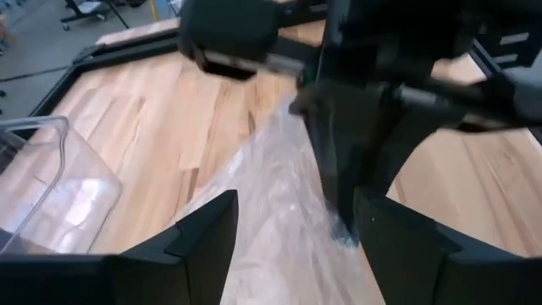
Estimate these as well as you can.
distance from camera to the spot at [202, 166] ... 35.0 cm
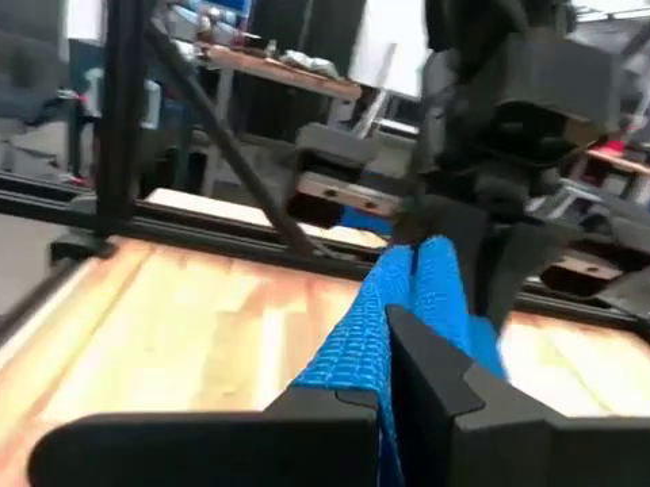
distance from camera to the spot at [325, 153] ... 18.9 cm
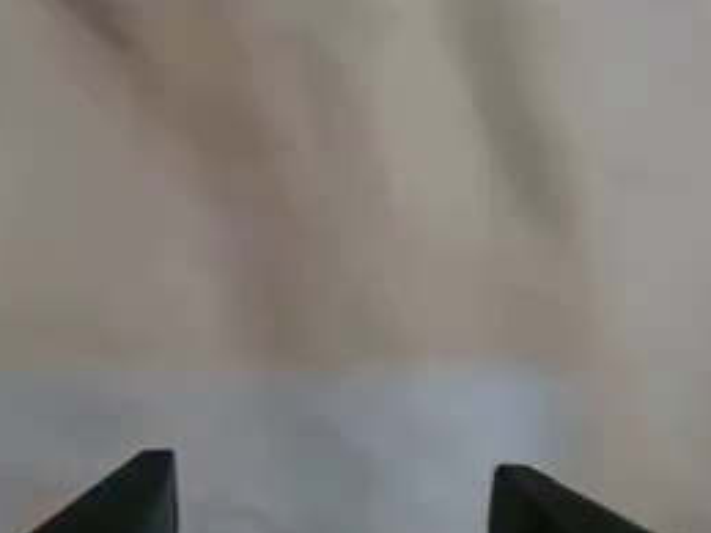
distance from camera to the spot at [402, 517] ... 17.7 cm
